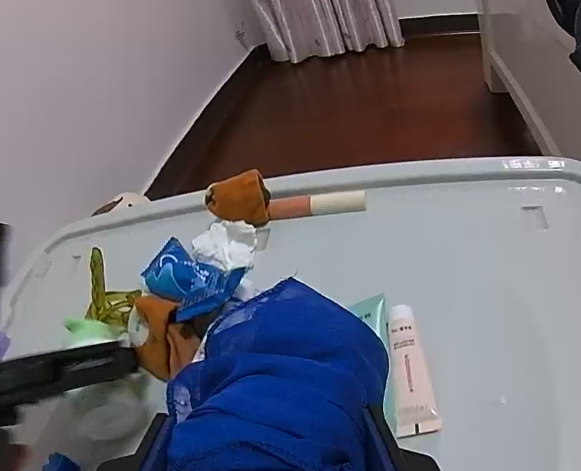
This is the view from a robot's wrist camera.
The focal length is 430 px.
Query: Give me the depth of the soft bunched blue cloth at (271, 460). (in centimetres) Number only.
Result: 8.9
